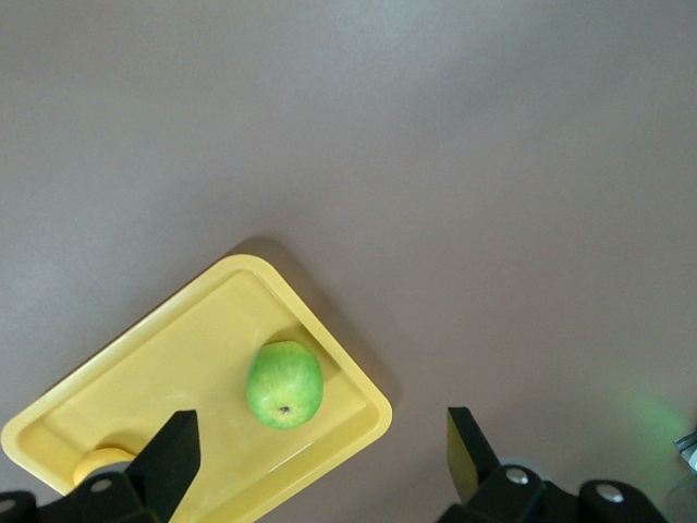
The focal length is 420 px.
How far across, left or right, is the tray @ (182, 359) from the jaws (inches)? 6.5 inches left
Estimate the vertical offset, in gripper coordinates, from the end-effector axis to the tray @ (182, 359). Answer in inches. 2.9 inches down
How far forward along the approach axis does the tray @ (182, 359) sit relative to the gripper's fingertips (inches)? Roughly 10.7 inches
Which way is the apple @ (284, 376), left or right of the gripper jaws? Left
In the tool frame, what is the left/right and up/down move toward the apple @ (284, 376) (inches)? 1.9 inches left, then 2.8 inches down
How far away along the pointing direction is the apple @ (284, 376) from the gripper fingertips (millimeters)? Roughly 221 millimeters
